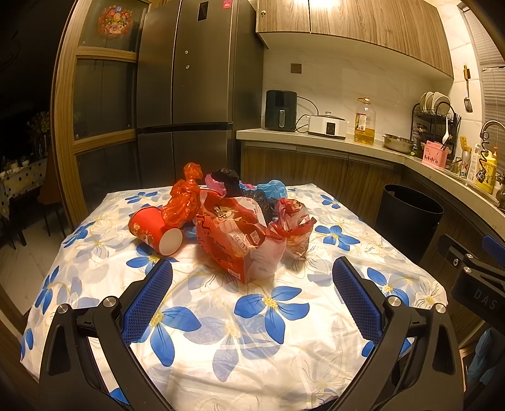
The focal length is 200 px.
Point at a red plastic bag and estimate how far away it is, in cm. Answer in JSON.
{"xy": [234, 233], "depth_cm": 23.4}
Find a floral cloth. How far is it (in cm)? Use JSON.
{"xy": [281, 341], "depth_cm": 18.3}
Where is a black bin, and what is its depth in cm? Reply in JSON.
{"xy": [409, 217], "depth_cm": 38.5}
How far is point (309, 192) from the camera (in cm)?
64.2
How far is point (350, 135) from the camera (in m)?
1.30
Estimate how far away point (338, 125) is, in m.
1.08
